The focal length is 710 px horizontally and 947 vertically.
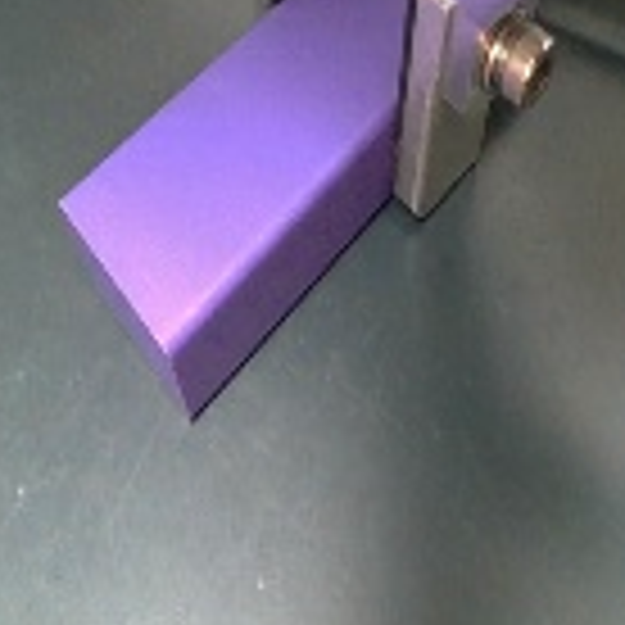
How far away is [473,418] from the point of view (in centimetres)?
12.5

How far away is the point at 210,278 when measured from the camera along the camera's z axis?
12.5 cm

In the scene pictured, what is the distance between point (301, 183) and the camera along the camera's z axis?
13.3cm

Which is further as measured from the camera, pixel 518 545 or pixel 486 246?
pixel 486 246

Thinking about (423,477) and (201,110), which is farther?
(201,110)

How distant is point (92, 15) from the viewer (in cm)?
17.1

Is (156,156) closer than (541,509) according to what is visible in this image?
No

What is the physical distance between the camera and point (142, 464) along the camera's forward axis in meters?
0.125

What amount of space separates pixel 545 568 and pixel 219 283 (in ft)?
0.211

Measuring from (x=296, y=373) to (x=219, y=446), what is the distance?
1.7 centimetres

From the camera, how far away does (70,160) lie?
0.153m

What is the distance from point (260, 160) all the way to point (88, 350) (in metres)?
0.042

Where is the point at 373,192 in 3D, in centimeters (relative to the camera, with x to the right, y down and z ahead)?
(1.2, -1.8, 14.3)

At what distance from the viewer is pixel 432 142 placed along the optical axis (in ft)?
0.442

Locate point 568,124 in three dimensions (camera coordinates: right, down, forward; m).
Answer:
(0.055, -0.030, 0.149)

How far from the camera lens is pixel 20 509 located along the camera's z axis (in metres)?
0.122

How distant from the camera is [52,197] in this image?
14.9 cm

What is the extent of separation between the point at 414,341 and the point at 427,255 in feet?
0.048

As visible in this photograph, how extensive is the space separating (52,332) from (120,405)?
1.9 cm

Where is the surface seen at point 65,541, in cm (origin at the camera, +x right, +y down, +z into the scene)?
(-4.1, 2.8, 12.0)

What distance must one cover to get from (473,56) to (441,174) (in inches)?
0.85
